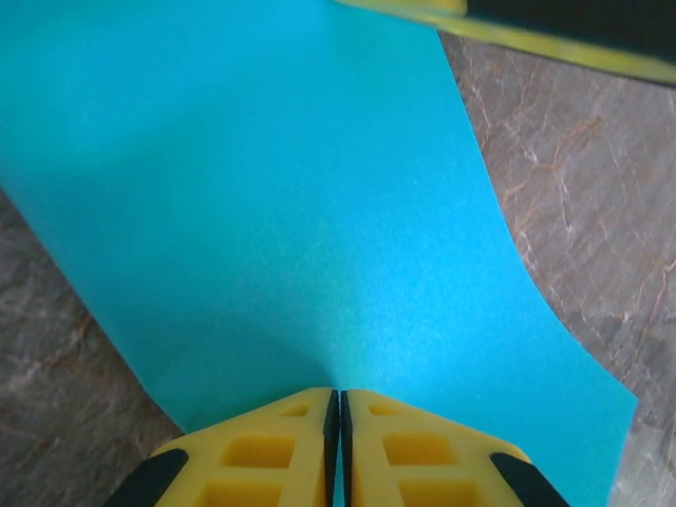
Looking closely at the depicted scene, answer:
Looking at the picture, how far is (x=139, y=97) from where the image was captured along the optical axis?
66 millimetres

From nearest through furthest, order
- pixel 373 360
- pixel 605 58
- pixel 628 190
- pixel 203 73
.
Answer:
1. pixel 605 58
2. pixel 203 73
3. pixel 373 360
4. pixel 628 190

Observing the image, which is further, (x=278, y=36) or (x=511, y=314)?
(x=511, y=314)

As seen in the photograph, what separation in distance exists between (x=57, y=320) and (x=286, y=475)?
4.3 cm

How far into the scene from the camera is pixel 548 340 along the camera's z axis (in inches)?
5.46

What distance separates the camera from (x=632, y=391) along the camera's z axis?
179 mm

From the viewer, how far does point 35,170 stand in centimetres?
6.1

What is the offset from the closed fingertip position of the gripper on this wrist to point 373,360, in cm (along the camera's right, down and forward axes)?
(0.8, -0.9, 0.6)

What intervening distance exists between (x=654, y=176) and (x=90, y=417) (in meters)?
0.200

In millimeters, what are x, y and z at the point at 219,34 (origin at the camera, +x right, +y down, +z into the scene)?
(-20, -38, 71)

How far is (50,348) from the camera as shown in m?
0.065

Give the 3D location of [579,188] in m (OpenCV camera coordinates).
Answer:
(0.081, -0.022, 0.136)

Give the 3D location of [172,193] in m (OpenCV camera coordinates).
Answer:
(-0.027, -0.010, 0.070)

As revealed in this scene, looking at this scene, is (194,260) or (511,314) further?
(511,314)

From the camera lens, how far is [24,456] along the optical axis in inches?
2.56

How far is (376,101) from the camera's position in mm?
90

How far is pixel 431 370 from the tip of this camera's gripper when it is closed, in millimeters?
31

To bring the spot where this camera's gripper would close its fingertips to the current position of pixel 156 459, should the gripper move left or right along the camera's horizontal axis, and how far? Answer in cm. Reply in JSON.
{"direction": "left", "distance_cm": 2.8}

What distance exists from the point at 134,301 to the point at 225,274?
0.016 metres

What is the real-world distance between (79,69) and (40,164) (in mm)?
15

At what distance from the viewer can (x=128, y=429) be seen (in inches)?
2.86

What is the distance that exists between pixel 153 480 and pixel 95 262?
0.111 feet

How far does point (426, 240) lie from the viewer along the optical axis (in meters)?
0.103

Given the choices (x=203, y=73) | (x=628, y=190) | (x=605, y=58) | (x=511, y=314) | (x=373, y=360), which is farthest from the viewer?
(x=628, y=190)

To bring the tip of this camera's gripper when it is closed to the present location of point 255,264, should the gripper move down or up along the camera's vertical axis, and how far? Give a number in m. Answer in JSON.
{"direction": "up", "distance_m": 0.033}

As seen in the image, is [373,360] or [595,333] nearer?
[373,360]
